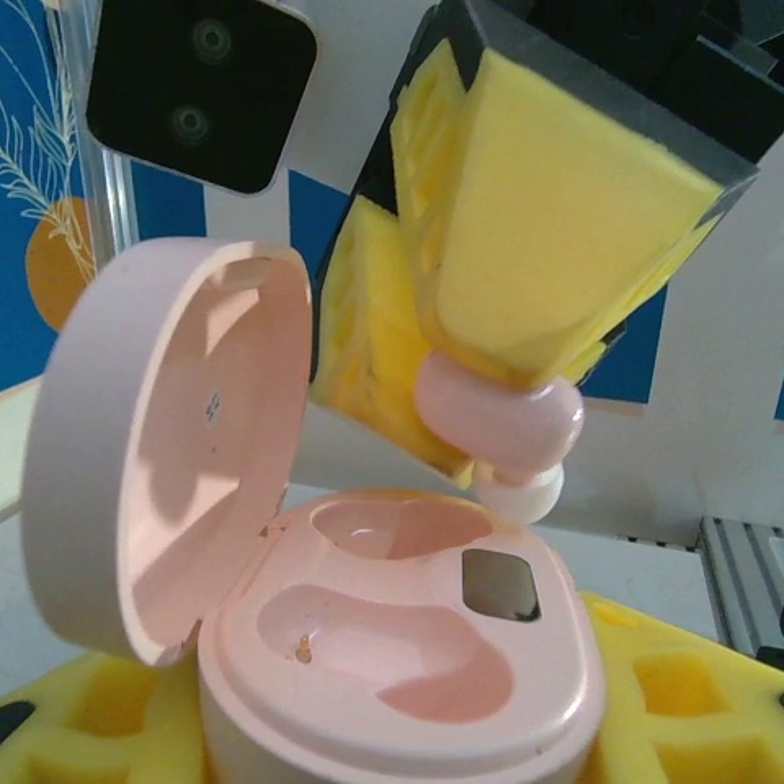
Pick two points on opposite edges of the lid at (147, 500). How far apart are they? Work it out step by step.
Actual size ~ 3.6 cm
Edges: (110, 651), (212, 241)
Size in pixels = sqrt((212 - 110)**2 + (651 - 241)**2) = 422 px
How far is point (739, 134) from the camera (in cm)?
11.6
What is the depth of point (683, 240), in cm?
7.6
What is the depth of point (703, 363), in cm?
66.1
